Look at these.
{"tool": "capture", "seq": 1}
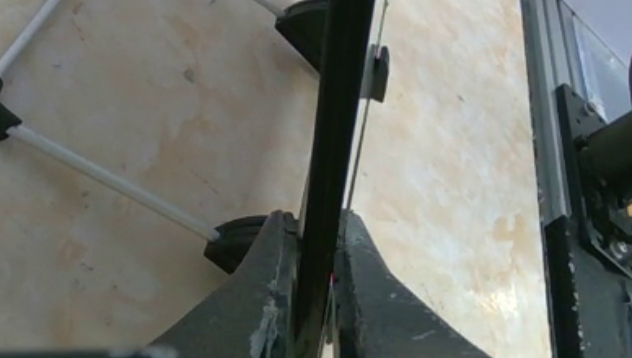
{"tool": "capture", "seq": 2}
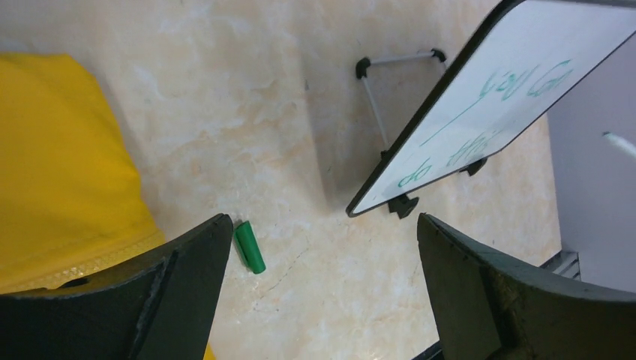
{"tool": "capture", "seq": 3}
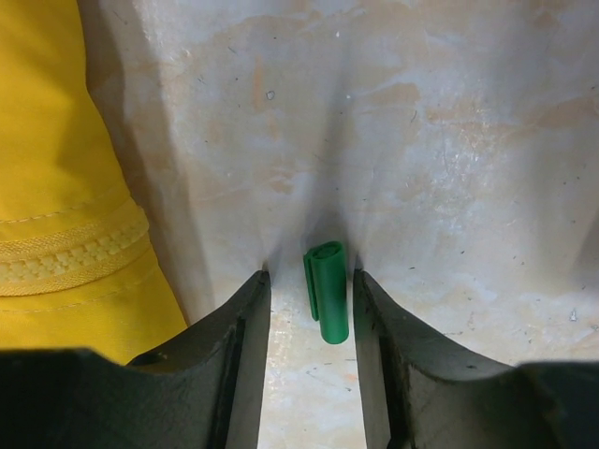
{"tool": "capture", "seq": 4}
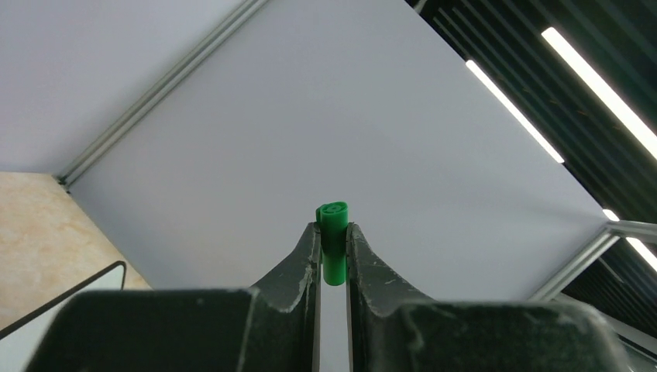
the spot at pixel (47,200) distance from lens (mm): 715
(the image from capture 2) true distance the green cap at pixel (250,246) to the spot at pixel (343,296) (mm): 118
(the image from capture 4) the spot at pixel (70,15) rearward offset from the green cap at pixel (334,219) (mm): 406
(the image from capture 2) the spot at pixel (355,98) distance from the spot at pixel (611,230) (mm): 672
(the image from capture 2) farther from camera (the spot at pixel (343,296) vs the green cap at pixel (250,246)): spot at pixel (343,296)
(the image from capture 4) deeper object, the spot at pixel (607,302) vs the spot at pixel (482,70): spot at pixel (607,302)
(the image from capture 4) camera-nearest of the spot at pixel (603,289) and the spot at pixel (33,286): spot at pixel (33,286)
